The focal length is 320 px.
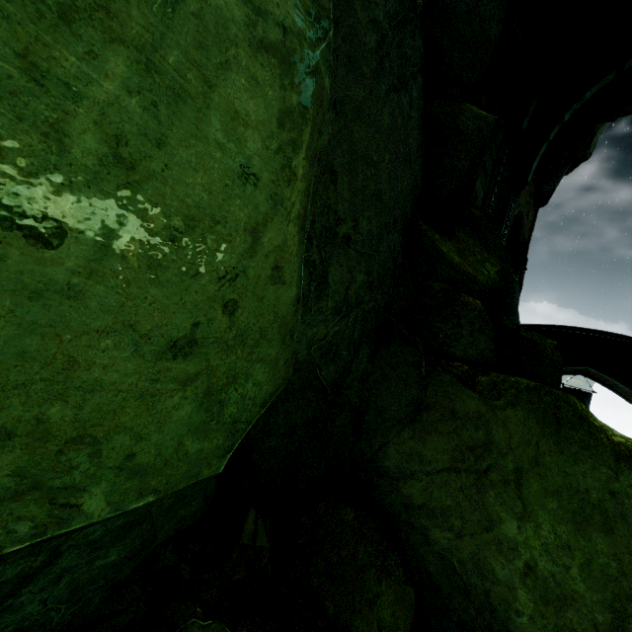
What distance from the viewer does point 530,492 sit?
320cm

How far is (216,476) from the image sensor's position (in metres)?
2.82

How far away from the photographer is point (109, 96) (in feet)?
3.43

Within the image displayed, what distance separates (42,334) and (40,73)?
0.83 meters

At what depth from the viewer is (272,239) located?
5.63ft

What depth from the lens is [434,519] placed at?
3334mm

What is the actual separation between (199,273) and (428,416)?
3.33 metres

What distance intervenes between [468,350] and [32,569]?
4.67m

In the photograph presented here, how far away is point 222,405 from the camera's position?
1.90 metres

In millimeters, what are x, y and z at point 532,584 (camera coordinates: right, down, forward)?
(1952, 2414, 2846)

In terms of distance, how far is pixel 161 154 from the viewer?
3.97ft

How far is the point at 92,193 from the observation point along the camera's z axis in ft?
3.59

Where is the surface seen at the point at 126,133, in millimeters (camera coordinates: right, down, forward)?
(-669, -645, 1118)

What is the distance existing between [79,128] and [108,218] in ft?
0.93

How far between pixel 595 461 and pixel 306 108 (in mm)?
4408

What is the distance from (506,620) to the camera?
2809 mm

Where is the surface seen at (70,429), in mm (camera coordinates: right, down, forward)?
(-1045, 482, 1346)

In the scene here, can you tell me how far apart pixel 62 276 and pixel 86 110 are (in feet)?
1.83

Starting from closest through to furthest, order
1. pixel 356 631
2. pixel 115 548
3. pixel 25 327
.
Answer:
1. pixel 25 327
2. pixel 115 548
3. pixel 356 631

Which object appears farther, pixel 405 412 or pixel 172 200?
pixel 405 412

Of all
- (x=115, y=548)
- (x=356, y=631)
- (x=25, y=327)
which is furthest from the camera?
(x=356, y=631)

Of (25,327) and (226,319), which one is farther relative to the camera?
(226,319)

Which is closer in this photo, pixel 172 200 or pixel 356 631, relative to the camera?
pixel 172 200
